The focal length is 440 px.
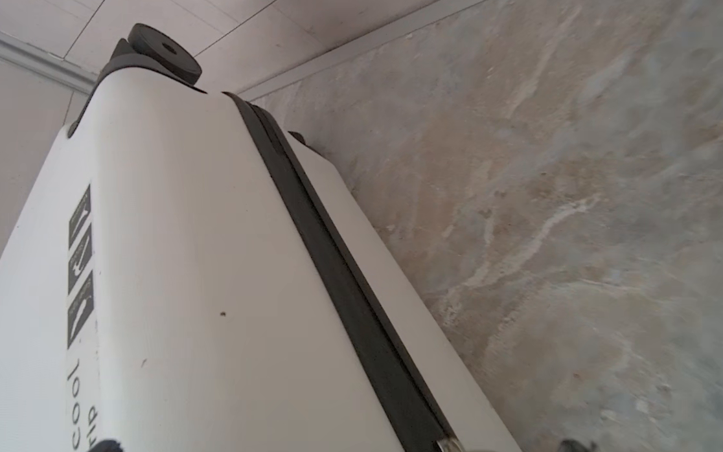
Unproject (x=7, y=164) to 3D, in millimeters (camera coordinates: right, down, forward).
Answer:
(-536, -88, 616)

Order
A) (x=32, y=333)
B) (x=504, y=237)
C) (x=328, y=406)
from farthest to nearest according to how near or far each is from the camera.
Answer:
(x=504, y=237) > (x=32, y=333) > (x=328, y=406)

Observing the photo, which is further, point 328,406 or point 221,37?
point 221,37

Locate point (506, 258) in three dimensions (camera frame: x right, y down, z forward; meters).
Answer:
(0.092, 0.020, 0.291)

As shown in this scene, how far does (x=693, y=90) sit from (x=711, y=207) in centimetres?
6.0

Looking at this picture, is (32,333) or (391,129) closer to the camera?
(32,333)

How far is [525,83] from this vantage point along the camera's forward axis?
1.015 ft

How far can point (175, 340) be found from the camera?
15.2 cm

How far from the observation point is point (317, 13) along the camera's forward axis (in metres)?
0.451

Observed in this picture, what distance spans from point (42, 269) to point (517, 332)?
0.285m

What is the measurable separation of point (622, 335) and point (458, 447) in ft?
0.381

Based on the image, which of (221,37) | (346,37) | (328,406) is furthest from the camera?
(221,37)

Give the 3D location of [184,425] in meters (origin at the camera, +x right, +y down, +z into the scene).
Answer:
(-0.057, 0.059, 0.136)

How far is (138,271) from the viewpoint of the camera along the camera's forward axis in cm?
16.9

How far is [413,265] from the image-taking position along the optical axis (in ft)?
1.114

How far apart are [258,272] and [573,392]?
7.14 inches

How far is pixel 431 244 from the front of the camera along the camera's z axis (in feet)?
1.094

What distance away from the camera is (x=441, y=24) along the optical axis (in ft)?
1.237

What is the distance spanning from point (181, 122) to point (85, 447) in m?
0.158

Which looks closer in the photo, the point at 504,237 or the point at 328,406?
the point at 328,406

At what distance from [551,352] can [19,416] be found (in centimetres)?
28.4

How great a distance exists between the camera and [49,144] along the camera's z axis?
2.143 ft

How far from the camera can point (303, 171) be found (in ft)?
0.950
